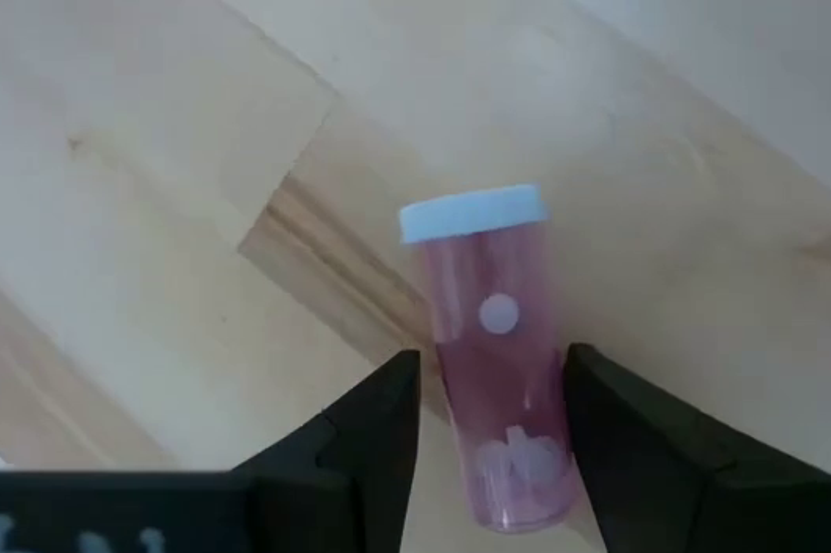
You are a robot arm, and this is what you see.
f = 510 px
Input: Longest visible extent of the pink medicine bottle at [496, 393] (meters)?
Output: 0.066
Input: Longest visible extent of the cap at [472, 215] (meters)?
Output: 0.026
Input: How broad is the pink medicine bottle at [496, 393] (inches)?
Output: 0.9
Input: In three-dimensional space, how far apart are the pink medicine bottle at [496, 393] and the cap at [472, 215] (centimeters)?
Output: 3.4
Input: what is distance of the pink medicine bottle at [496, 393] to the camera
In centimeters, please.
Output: 9.6
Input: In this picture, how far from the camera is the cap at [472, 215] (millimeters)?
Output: 90
